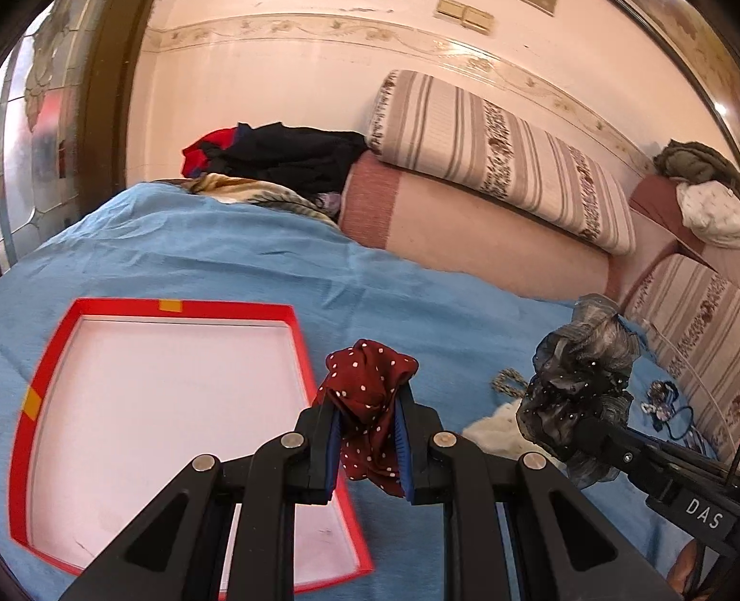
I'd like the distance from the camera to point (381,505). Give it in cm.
The depth is 18.1 cm.

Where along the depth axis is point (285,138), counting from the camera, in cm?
Looks like 62.7 cm.

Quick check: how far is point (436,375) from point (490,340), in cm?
approx 13.3 cm

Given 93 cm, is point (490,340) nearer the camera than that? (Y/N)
Y.

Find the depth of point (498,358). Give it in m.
About 0.360 m.

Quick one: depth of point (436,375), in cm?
Close to 31.4 cm.

